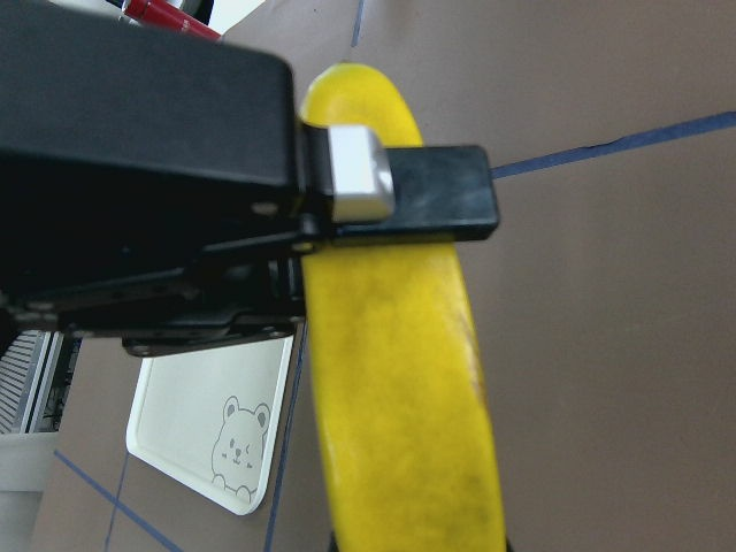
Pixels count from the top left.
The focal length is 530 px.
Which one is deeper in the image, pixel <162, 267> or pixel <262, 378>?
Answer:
pixel <262, 378>
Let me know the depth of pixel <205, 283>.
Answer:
roughly 12.3 cm
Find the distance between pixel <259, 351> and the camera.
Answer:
roughly 60.0 cm
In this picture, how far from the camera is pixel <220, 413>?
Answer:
roughly 62.8 cm
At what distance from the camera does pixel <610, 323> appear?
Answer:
roughly 32.2 cm
